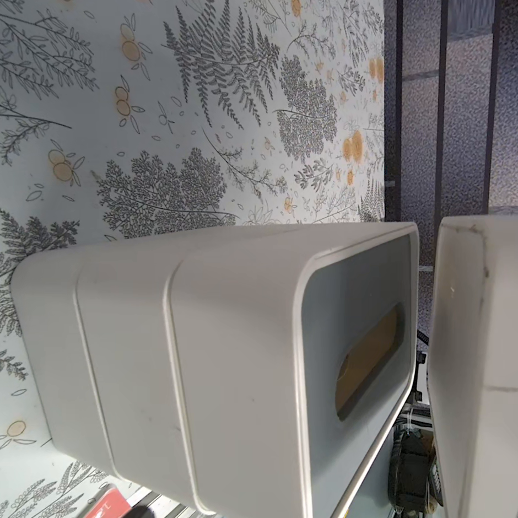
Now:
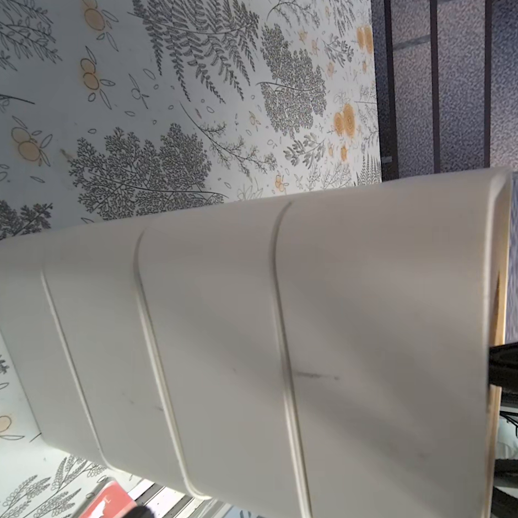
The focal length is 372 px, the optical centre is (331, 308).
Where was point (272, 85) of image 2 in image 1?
[288, 112]
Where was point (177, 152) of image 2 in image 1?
[196, 174]
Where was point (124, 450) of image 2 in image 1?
[136, 463]
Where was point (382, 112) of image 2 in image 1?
[388, 138]
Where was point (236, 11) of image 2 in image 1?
[259, 44]
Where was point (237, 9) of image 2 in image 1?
[261, 41]
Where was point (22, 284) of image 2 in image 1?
[53, 300]
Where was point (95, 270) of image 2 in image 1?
[128, 297]
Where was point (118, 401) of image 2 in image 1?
[136, 417]
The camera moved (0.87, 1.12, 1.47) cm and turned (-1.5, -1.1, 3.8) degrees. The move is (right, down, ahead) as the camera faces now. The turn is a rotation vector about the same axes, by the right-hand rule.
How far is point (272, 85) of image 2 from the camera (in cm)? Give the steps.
In image 1: (288, 112)
Lens distortion: small, but non-square pixels can throw off triangulation
Depth: about 40.2 cm
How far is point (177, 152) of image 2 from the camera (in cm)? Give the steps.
In image 1: (196, 174)
Lens distortion: small, but non-square pixels can throw off triangulation
Depth: about 29.4 cm
